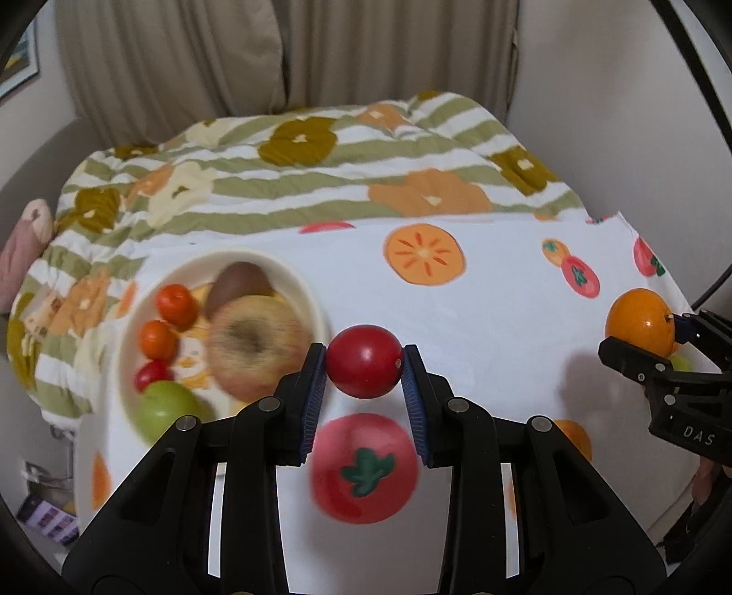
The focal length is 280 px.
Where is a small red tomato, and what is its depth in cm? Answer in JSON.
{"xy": [364, 354], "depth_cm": 10.4}
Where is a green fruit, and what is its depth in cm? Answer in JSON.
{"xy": [164, 401], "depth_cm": 13.9}
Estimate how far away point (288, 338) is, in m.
0.163
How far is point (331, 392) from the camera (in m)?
0.199
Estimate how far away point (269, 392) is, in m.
0.150
